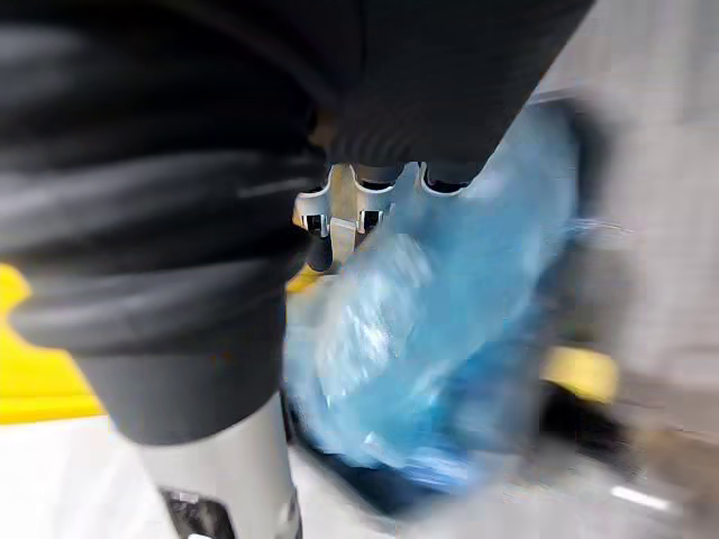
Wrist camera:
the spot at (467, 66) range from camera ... 55 millimeters
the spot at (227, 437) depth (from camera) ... 64 millimeters
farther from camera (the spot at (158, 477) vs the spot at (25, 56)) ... the spot at (158, 477)
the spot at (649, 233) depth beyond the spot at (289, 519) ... 413 millimeters
